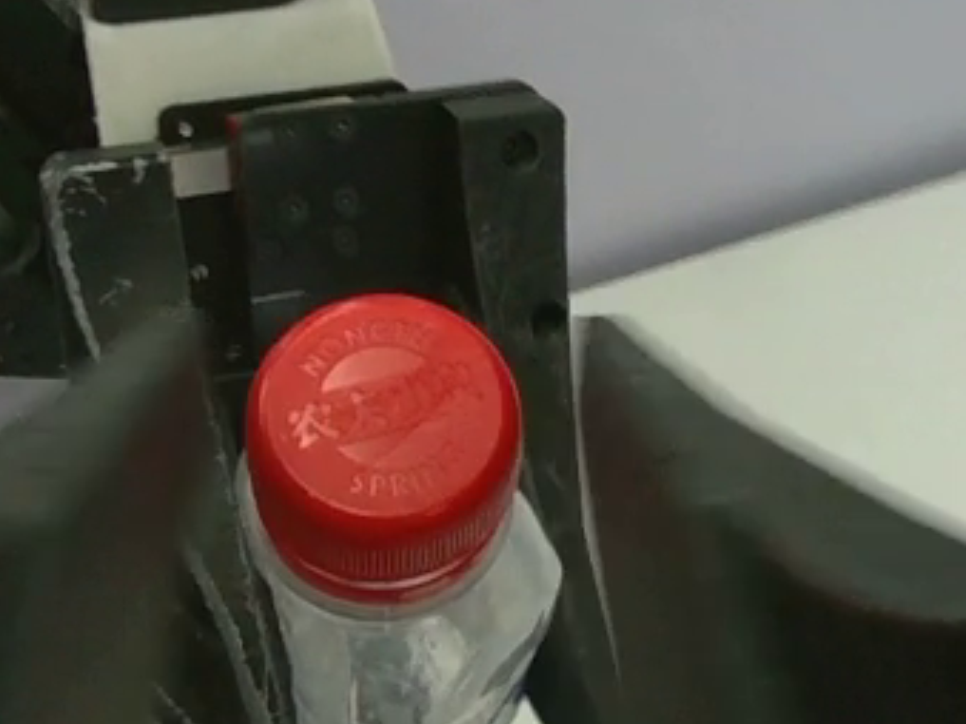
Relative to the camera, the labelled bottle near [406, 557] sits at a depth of 5.4 inches.
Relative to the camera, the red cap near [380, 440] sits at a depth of 5.5 inches.
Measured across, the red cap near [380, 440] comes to 1.2 inches.
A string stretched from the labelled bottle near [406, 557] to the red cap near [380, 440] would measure 0.5 inches.
